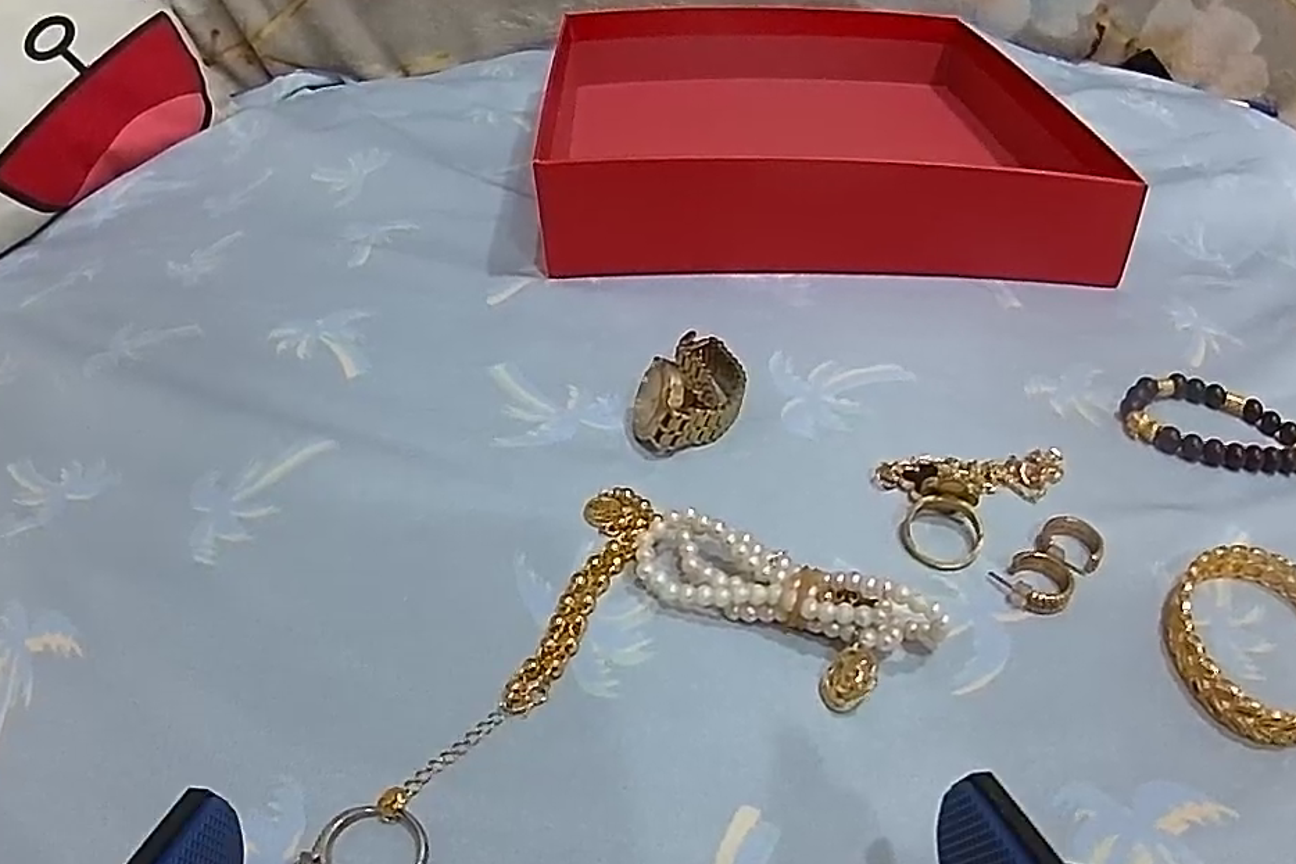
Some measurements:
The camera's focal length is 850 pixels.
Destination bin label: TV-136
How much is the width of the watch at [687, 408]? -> About 0.028 metres
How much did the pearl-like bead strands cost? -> Can't tell from the photo
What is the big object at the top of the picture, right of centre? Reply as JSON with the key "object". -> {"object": "open red box"}
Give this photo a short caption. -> Jewelry laid out on blue fabric
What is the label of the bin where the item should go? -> TV-136
